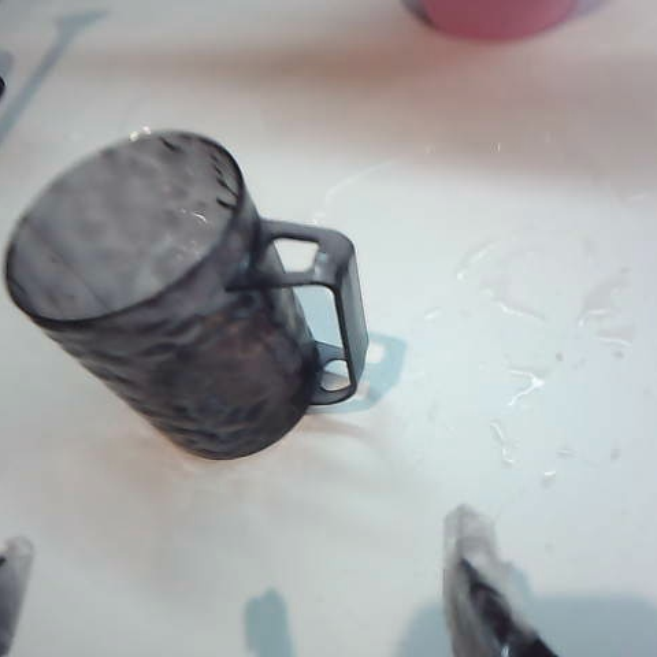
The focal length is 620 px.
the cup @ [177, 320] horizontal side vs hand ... left
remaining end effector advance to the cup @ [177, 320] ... 8.1 centimetres
